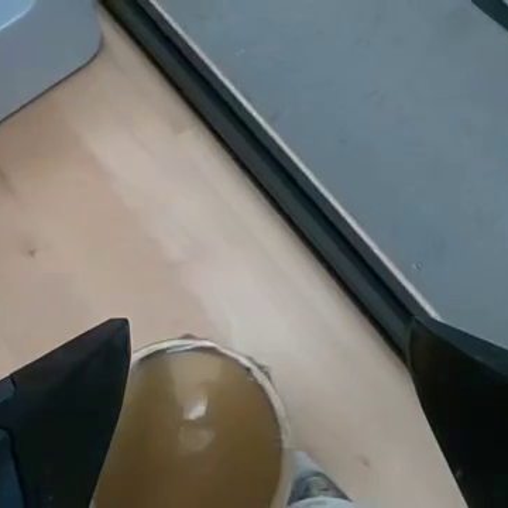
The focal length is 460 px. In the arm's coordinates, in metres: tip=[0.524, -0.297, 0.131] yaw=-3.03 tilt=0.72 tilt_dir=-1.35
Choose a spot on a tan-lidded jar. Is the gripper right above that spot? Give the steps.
Tan-lidded jar: pixel (198, 422)
Where the gripper would land: (271, 381)
Gap right in the picture ≈ -0.020 m
Gap up in the picture ≈ -0.020 m
Picture right, in the arm's axes = (cos(yaw), sin(yaw)) = (cos(-3.03), sin(-3.03)) = (-0.994, -0.111)
Picture up, in the arm's axes = (-sin(yaw), cos(yaw)) = (0.111, -0.994)
Move = gap right * picture right + gap up * picture up = -0.020 * (-0.994, -0.111) + (-0.020) * (0.111, -0.994) = (0.018, 0.022) m
Target = tip + move = (0.524, -0.297) + (0.018, 0.022) = (0.542, -0.275) m
Distance to move = sqrt(0.018^2 + 0.022^2) = 0.028 m
Lined up (within 0.02 m)? 0.028 >= 0.02, so no
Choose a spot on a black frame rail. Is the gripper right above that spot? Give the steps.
Black frame rail: pixel (265, 185)
Where the gripper would land: (271, 381)
Gap right in the picture ≈ 0.000 m
Gap up in the picture ≈ 0.102 m
Picture right, in the arm's axes = (cos(yaw), sin(yaw)) = (cos(-3.03), sin(-3.03)) = (-0.994, -0.111)
Picture up, in the arm's axes = (-sin(yaw), cos(yaw)) = (0.111, -0.994)
Move = gap right * picture right + gap up * picture up = 0.000 * (-0.994, -0.111) + 0.102 * (0.111, -0.994) = (0.011, -0.101) m
Target = tip + move = (0.524, -0.297) + (0.011, -0.101) = (0.535, -0.398) m
Distance to move = sqrt(0.011^2 + (-0.101)^2) = 0.102 m
Lined up (within 0.02 m)? 0.102 >= 0.02, so no
